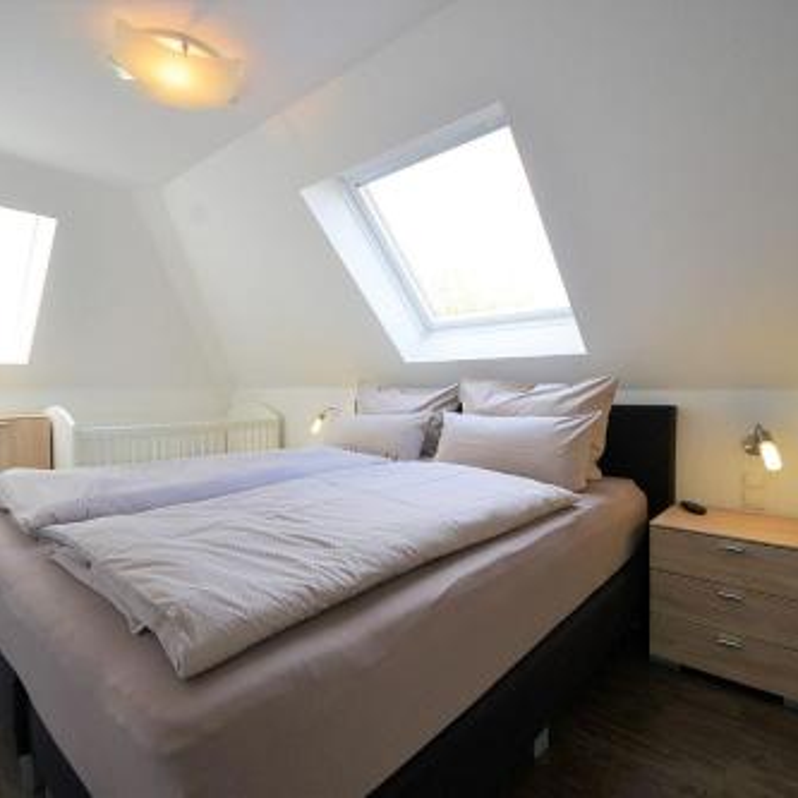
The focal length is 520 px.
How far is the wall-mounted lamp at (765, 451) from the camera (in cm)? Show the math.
Edge pixels: (745, 435), (783, 466)
Actual span ~ 18.4 cm
Span in the image = sqrt((783 - 745)**2 + (466 - 435)**2) = 49 px
Depth = focal length * actual span / span in the image = 520 * 18.4 / 49 = 195.3 cm
